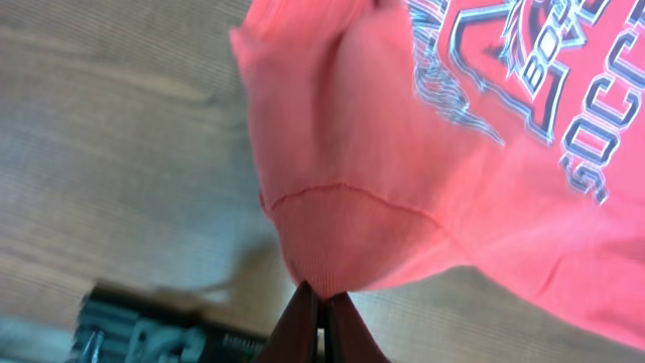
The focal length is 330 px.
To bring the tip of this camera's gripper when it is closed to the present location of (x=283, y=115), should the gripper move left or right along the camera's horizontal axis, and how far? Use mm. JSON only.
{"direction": "left", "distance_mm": 29}

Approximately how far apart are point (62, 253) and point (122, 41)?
0.643ft

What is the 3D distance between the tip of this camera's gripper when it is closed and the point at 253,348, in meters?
0.247

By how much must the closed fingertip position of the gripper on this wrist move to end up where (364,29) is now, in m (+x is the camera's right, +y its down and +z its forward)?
(0.031, -0.146, 0.145)

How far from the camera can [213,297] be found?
310 millimetres

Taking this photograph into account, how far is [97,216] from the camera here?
286 millimetres

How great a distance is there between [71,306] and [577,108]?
488 mm

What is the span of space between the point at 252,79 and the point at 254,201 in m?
0.102

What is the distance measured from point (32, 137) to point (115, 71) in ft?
0.302

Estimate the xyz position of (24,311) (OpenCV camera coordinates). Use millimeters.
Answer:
(-283, 122, 307)

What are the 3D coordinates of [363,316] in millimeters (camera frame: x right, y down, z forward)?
(39, 131, 320)

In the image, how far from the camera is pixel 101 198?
0.925ft

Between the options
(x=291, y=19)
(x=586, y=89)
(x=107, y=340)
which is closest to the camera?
(x=291, y=19)

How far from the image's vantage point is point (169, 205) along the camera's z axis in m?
0.285

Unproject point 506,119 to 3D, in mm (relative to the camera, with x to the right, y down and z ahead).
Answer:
(151, -52, 269)

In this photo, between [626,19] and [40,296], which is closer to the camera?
[626,19]

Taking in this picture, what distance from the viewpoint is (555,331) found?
33.2cm

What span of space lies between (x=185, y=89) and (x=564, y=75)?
307 mm

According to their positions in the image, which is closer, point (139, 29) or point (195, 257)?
point (139, 29)

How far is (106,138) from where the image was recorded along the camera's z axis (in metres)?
0.269

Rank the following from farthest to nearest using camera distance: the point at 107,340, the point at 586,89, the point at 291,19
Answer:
the point at 107,340, the point at 586,89, the point at 291,19

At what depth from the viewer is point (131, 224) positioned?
0.948ft

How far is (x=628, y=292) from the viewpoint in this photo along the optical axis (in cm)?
31.1

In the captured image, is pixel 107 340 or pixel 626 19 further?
pixel 107 340

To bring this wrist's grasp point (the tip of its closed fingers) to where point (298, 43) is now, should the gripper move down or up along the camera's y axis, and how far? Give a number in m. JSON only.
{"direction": "up", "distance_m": 0.140}

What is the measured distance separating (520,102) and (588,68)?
59mm

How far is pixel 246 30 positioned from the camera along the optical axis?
25.1 cm
